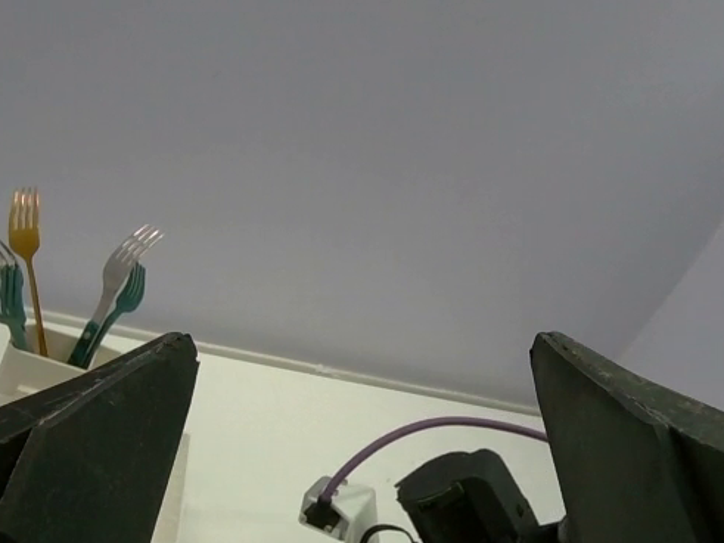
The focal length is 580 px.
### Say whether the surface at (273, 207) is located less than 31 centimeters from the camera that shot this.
No.

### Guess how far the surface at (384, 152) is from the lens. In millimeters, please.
It's about 750 millimeters away.

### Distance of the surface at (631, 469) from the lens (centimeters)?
Somewhere near 8.7 centimeters.

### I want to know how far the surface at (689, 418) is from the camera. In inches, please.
Maybe 3.3 inches.

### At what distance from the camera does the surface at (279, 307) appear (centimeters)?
Roughly 84.1 centimeters from the viewpoint.

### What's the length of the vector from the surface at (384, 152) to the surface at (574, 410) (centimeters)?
approx 66.1 centimeters

